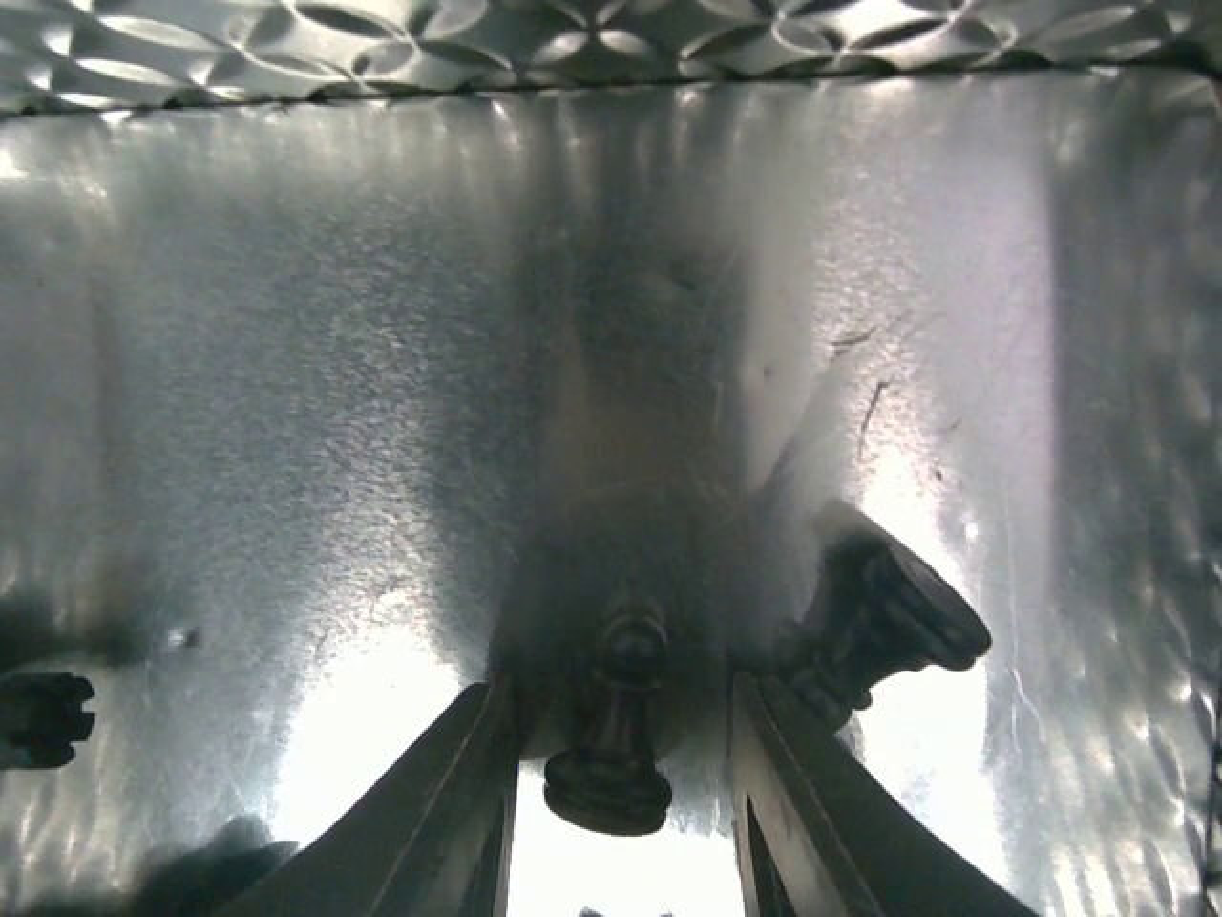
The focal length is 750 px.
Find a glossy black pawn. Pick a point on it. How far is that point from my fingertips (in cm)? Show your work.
Where the fingertips would meet: at (625, 721), depth ~ 9.6 cm
Glossy black pawn: at (604, 788), depth ~ 9.1 cm
Ahead = object depth - fingertip depth = 9.1 - 9.6 = -0.5 cm
Right of the fingertips ~ -0.3 cm
Down from the fingertips ~ 0.7 cm
Total distance = sqrt(ahead**2 + right**2 + down**2) = sqrt((-0.5)**2 + (-0.3)**2 + 0.7**2) = 0.9 cm
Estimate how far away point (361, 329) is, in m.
0.092
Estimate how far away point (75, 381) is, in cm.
9.5
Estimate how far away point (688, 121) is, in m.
0.087
